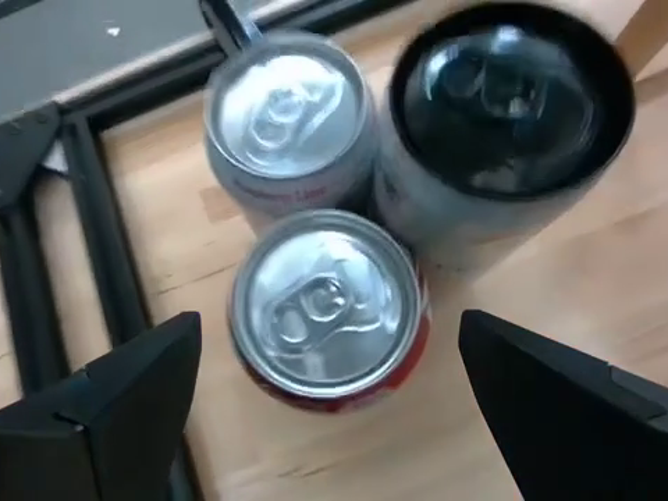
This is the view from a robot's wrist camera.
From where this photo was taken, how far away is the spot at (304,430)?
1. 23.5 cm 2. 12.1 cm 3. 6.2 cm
1
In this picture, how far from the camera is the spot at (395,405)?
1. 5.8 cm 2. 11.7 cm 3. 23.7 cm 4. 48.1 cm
3
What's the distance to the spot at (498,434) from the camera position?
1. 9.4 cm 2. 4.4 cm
1
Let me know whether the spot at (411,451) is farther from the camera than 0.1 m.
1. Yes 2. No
1
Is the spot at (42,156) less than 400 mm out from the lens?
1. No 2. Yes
2
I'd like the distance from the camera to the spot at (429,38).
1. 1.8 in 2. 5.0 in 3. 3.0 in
2
